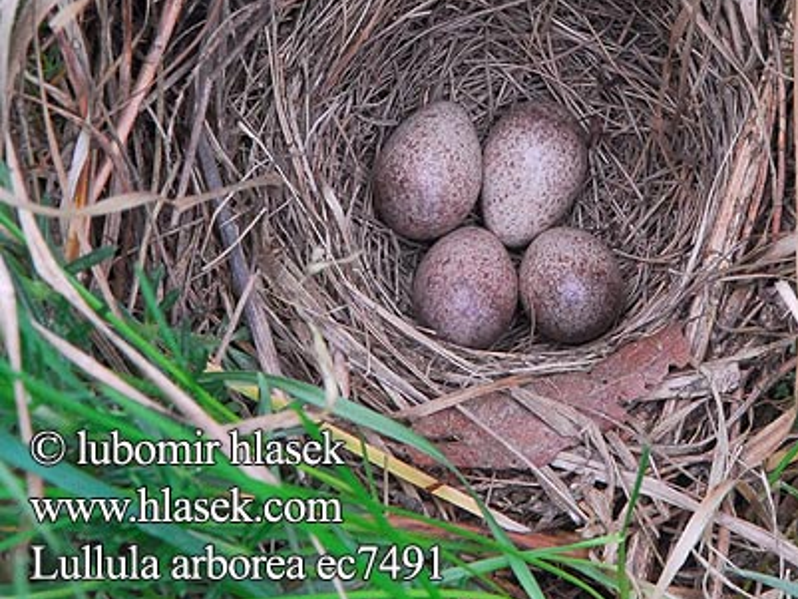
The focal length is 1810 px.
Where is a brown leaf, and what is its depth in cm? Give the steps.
Location: (554, 408)
Edge pixels: (414, 458), (689, 355)
Size in pixels = √((689 − 414)² + (458 − 355)²) = 294 px
Physical size ≈ 3.9 cm
Distance = focal length × physical size / size in pixels = 1810 × 3.9 / 294 = 24.0 cm
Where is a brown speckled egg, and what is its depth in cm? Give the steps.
Location: (532, 170)
Edge pixels: (508, 245), (552, 104)
Size in pixels = √((552 − 508)² + (245 − 104)²) = 148 px
Physical size ≈ 2.2 cm
Distance = focal length × physical size / size in pixels = 1810 × 2.2 / 148 = 26.9 cm
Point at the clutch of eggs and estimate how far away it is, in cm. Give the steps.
Location: (512, 219)
Edge pixels: (418, 112), (580, 341)
Size in pixels = √((580 − 418)² + (341 − 112)²) = 281 px
Physical size ≈ 4.1 cm
Distance = focal length × physical size / size in pixels = 1810 × 4.1 / 281 = 26.4 cm
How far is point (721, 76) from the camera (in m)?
0.25
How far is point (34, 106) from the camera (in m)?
0.22
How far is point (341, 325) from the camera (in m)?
0.24
